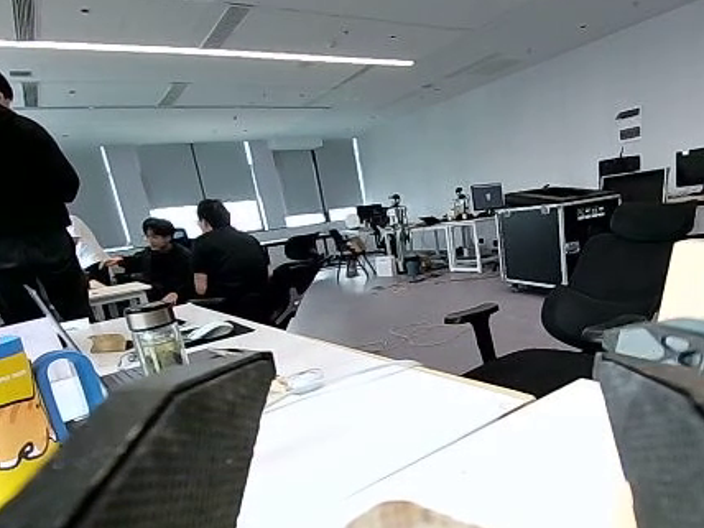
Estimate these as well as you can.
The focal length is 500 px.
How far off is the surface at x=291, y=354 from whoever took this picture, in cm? roughly 107.7 cm
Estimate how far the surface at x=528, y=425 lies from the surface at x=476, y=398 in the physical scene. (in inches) roughly 4.6 in
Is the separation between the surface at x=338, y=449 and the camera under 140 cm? yes
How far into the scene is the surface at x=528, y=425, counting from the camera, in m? roughly 0.538 m
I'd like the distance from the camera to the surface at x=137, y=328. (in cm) roughly 79.3 cm
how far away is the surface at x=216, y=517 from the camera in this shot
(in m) roughly 0.076 m
